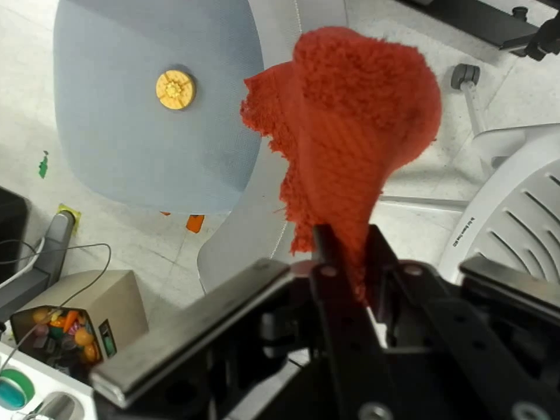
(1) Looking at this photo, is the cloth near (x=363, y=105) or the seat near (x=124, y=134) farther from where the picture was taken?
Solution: The seat.
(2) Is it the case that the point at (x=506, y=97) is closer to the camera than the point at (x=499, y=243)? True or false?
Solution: False.
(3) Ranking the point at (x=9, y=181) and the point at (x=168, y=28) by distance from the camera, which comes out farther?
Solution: The point at (x=9, y=181).
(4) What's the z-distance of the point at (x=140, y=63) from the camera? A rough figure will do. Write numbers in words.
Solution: Eighty-two centimetres.
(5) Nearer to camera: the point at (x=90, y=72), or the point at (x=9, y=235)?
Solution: The point at (x=90, y=72).
